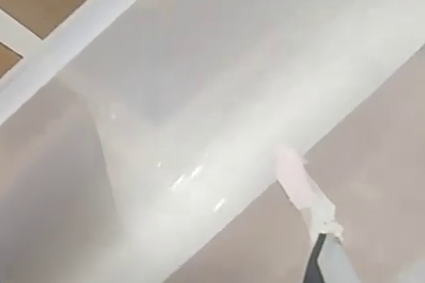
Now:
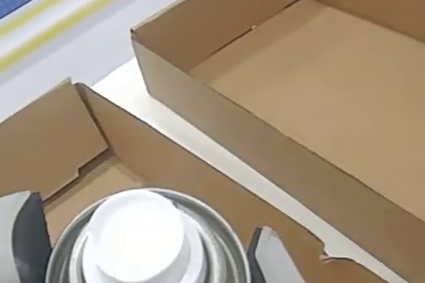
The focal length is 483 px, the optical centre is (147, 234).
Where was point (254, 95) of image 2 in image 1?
out of view
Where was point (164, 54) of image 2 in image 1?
out of view
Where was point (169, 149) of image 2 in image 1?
out of view
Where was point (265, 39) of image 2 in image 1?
out of view
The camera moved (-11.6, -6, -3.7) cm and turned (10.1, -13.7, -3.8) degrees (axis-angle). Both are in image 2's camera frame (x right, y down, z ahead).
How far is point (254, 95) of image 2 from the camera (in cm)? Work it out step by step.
Same point in image 1: out of view, so can't triangulate
Depth by eye ≈ 41.6 cm
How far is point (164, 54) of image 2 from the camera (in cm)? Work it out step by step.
Same point in image 1: out of view, so can't triangulate
Depth by eye ≈ 42.6 cm
